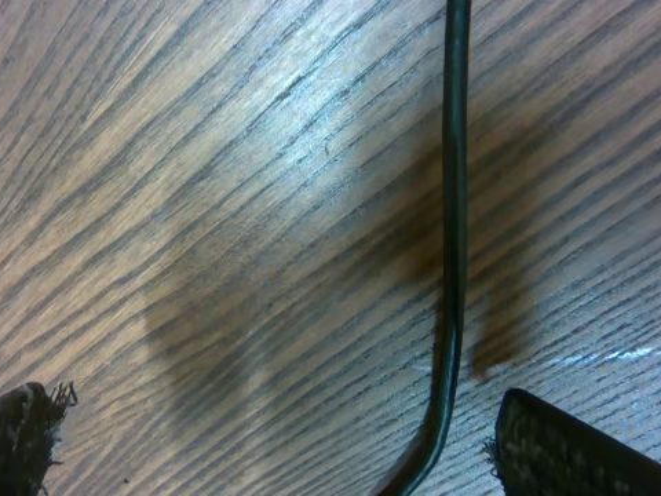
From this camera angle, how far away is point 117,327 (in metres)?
0.130

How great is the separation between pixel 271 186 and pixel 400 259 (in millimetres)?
36

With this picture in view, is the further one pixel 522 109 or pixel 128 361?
pixel 128 361

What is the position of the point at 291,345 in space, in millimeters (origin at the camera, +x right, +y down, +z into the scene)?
(-11, 27, 122)

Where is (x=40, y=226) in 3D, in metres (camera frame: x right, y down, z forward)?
(-0.087, -0.006, 0.125)

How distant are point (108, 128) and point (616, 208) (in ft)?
0.403

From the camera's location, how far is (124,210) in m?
0.119

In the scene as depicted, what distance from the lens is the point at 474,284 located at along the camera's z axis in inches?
4.34

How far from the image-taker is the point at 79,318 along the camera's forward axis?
13.1 centimetres

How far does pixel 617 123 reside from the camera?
0.319ft

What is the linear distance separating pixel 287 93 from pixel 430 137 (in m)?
0.035

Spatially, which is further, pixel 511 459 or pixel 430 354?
pixel 430 354

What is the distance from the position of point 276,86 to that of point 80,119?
0.182ft

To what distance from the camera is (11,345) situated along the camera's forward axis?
0.454 feet

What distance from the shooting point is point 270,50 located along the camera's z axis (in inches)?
4.04

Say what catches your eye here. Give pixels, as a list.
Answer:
- cable (450, 207)

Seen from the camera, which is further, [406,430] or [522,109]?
[406,430]

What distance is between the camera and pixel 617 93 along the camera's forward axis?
0.314 ft
